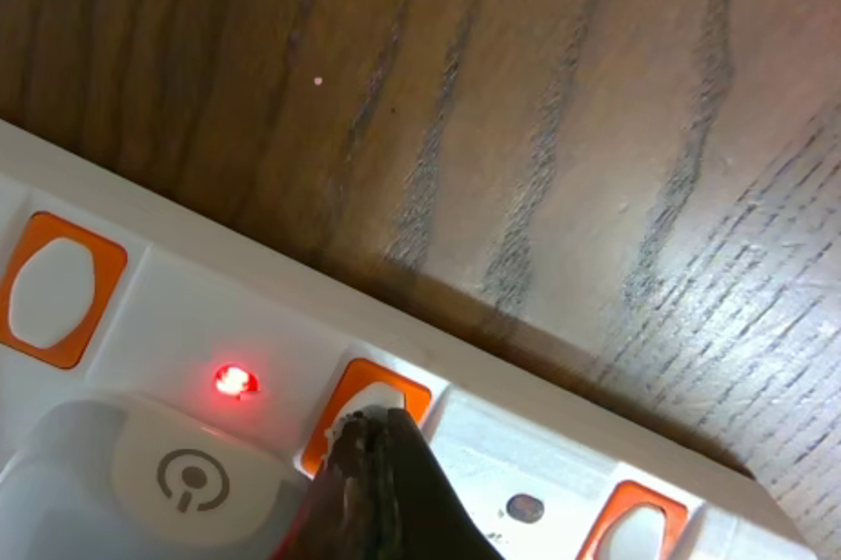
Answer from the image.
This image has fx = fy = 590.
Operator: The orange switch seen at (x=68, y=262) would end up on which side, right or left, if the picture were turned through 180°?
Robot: Right.
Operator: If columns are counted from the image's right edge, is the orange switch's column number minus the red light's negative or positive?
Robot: Positive.
